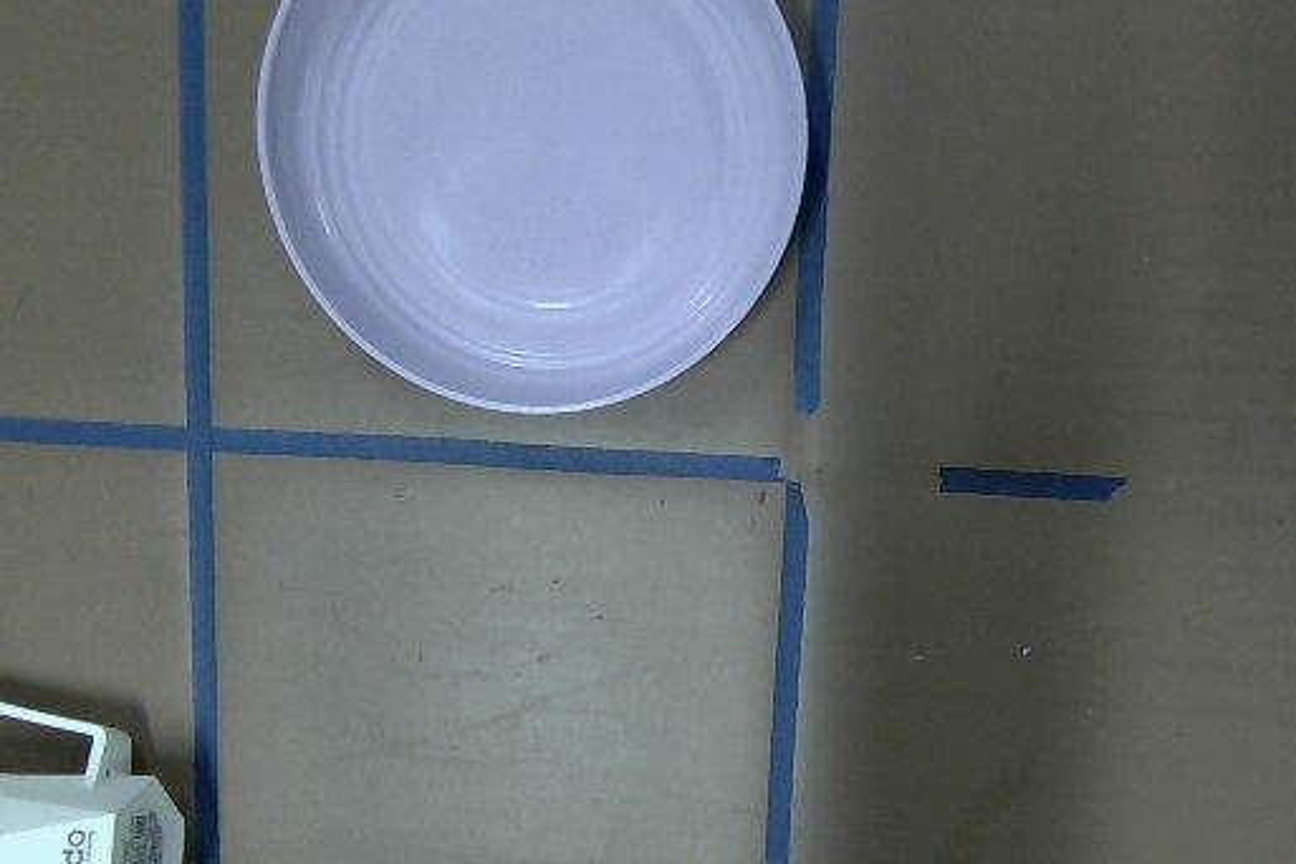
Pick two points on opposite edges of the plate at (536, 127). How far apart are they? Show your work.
Actual size ≈ 19.8 cm
Edge pixels: (261, 162), (804, 162)
Apparent size = 804 - 261 = 543 px
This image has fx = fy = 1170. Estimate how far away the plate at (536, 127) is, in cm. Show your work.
Depth = focal length · actual size / apparent size = 1170 · 19.8 / 543 = 42.7 cm
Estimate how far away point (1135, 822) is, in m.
0.491
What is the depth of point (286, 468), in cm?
46.8
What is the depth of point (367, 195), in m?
0.443
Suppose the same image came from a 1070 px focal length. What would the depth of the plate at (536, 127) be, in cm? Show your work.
Depth = focal length · actual size / apparent size = 1070 · 19.8 / 543 = 39.0 cm
